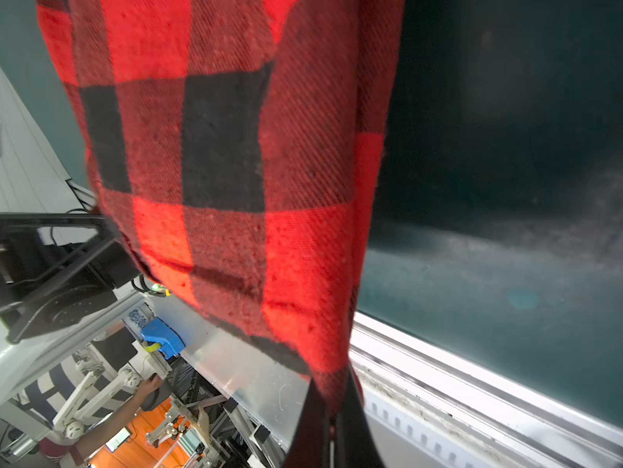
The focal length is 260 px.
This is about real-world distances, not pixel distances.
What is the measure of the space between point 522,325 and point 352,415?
0.306 ft

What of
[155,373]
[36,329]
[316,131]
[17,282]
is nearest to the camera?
[316,131]

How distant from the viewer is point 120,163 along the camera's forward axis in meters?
0.129

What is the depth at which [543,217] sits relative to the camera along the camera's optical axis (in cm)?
8.9

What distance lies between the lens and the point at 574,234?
0.283 feet

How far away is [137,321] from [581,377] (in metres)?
0.834

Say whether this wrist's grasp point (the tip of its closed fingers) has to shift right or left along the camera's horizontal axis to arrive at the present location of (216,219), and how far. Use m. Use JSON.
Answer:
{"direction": "left", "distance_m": 0.038}

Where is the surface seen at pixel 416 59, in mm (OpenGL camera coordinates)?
(37, 57, -89)

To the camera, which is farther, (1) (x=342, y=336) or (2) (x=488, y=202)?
(2) (x=488, y=202)

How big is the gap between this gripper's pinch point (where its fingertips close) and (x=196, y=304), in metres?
0.067

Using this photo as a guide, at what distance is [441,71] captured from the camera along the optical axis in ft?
0.284

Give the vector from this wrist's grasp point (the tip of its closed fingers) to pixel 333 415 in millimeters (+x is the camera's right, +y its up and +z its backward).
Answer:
(2, 0, 20)

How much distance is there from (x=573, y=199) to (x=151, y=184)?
16.0cm

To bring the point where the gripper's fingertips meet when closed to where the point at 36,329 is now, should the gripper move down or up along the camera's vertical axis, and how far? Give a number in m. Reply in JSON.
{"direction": "down", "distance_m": 0.052}

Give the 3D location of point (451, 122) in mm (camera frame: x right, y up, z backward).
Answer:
(51, 38, -92)

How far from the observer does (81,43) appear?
12.2 cm

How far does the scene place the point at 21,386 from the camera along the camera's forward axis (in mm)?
560

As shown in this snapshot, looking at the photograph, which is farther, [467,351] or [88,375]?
[88,375]

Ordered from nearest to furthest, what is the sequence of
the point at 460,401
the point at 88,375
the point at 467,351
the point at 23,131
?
1. the point at 467,351
2. the point at 460,401
3. the point at 23,131
4. the point at 88,375

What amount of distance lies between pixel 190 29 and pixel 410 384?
0.729ft

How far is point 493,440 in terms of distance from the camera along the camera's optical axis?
0.544ft

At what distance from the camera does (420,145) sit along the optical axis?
0.103 m

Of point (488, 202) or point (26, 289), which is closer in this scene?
point (488, 202)

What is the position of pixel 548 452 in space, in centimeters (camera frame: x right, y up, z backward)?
(13.3, -11.4, -14.2)

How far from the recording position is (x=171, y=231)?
118 mm

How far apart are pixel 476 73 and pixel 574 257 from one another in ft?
0.231

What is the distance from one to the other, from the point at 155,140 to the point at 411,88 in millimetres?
102
